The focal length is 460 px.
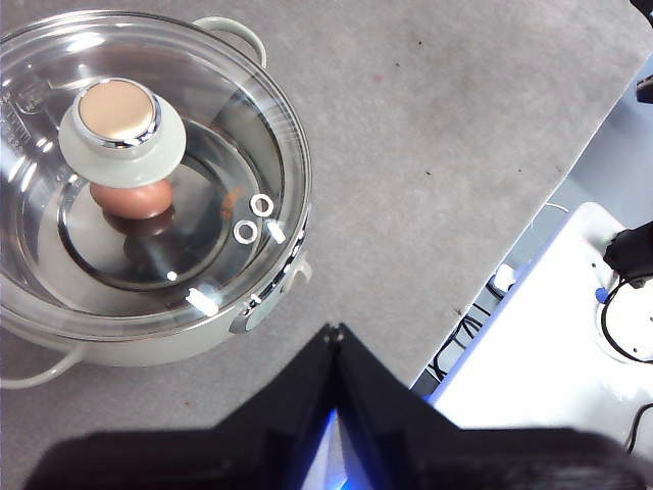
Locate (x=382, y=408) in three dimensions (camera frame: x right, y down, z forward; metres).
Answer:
(0.009, 0.029, 0.084)

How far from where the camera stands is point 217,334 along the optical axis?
1.087ft

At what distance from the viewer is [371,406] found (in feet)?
0.278

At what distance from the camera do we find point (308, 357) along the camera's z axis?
10.6 cm

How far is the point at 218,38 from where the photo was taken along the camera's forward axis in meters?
0.360

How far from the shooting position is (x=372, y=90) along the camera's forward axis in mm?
551

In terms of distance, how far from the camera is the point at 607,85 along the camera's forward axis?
0.653 m

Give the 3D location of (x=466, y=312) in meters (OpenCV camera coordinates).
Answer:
(0.140, 0.071, 0.487)

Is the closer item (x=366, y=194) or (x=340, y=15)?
(x=366, y=194)

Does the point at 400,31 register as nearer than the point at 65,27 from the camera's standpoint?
No

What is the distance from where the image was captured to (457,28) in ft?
2.034

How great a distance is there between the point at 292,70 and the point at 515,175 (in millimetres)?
292

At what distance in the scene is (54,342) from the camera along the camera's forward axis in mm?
276

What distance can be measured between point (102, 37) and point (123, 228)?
150 millimetres

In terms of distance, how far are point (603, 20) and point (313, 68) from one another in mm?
478

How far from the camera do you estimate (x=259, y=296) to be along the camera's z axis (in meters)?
0.315

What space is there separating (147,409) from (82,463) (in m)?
0.372

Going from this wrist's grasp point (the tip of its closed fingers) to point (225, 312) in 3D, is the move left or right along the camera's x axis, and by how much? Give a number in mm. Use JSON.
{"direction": "left", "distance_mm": 69}

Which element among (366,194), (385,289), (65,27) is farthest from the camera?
(366,194)

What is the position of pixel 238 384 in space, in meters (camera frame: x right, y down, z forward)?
(-0.084, 0.122, 0.408)

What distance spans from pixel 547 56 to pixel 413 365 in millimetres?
476

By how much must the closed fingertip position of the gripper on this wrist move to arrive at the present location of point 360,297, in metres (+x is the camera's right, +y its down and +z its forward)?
(0.027, 0.025, 0.330)

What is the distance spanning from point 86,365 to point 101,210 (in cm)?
13.1

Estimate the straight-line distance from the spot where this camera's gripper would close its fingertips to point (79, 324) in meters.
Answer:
0.204

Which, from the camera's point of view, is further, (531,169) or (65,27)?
(531,169)

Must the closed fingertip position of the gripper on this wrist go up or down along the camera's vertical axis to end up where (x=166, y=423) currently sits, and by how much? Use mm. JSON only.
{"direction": "down", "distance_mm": 120}

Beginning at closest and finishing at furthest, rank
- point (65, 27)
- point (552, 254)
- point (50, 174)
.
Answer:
point (65, 27) < point (50, 174) < point (552, 254)
